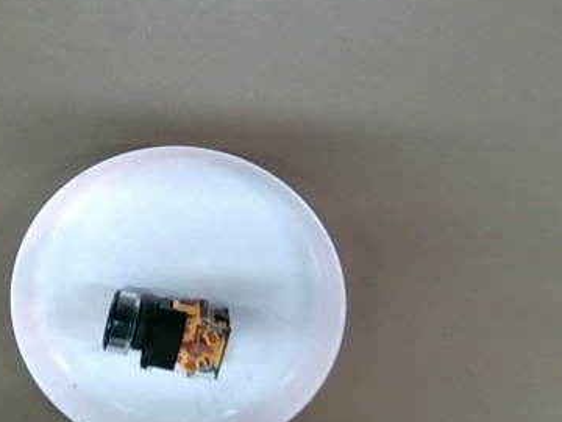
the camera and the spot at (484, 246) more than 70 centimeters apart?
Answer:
no
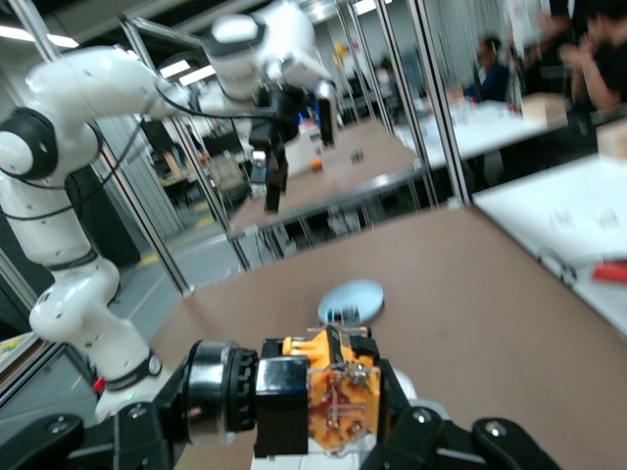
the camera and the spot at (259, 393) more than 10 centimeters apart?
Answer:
yes
